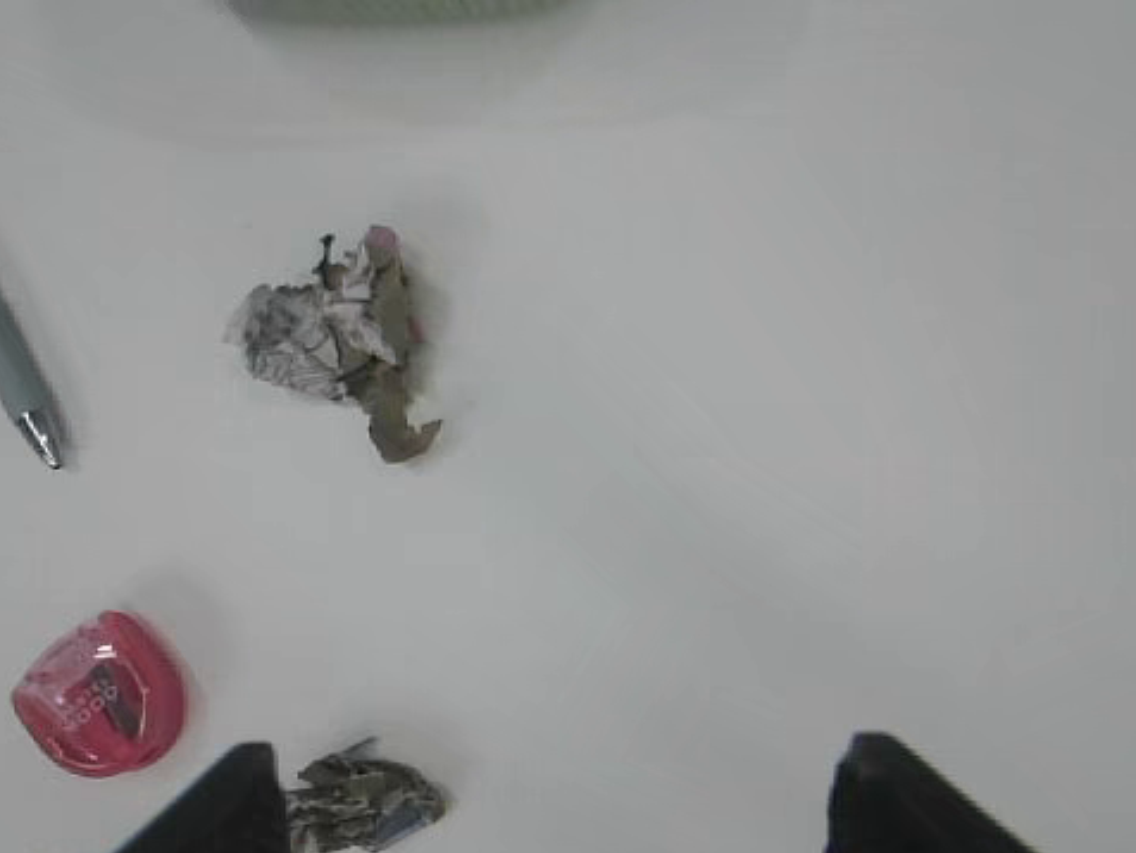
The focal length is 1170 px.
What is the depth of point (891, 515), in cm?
30.8
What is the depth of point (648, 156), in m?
0.324
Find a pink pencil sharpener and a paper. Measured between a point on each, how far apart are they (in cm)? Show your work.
Pink pencil sharpener: pixel (98, 701), depth ≈ 30.9 cm
Paper: pixel (332, 339), depth ≈ 32.0 cm
Gap across the image ≈ 11.4 cm
Depth gap = 32.0 - 30.9 = 1.1 cm
Straight-line distance = √(gap across the image² + depth gap²) = √(11.4² + 1.1²) = 11.5 cm
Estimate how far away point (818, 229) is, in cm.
31.7
